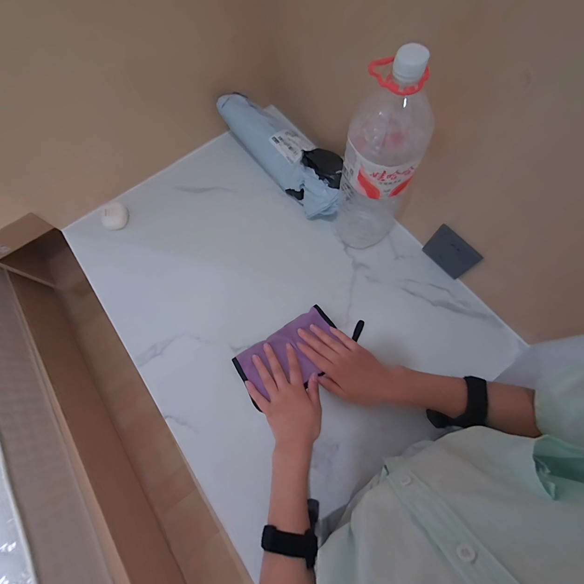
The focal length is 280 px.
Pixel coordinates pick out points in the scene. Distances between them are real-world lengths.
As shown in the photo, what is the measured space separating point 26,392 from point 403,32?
1470 millimetres

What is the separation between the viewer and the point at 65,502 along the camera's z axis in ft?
2.994

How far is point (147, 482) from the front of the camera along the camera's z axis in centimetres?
117.4

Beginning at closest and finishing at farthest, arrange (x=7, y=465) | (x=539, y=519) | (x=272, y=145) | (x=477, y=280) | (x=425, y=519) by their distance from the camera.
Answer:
(x=539, y=519) < (x=425, y=519) < (x=477, y=280) < (x=272, y=145) < (x=7, y=465)

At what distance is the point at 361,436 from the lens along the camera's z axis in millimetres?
464

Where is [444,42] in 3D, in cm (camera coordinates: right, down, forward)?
(17.8, -29.1, 32.4)

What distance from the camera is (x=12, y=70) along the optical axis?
1.433ft

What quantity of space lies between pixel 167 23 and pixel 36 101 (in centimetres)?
26.1

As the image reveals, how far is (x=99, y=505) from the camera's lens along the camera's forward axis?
0.964m

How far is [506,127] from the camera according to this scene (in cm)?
30.8

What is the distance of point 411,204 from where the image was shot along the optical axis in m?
0.507

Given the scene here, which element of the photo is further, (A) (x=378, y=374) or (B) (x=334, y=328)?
(B) (x=334, y=328)

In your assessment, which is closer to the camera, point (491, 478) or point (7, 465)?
point (491, 478)

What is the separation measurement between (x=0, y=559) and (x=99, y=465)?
0.297m

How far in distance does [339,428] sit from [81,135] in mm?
710

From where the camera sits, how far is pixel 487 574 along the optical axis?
0.194m

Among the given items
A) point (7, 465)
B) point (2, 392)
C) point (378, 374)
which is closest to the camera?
point (378, 374)

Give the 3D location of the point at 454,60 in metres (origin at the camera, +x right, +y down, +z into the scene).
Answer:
(0.191, -0.271, 0.326)

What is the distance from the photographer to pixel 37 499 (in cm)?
84.1

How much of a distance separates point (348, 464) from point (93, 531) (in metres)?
1.058

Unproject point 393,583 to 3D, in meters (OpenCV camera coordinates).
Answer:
(0.080, 0.230, 0.219)

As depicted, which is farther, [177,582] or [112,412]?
[112,412]

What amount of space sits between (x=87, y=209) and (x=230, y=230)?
29.8cm
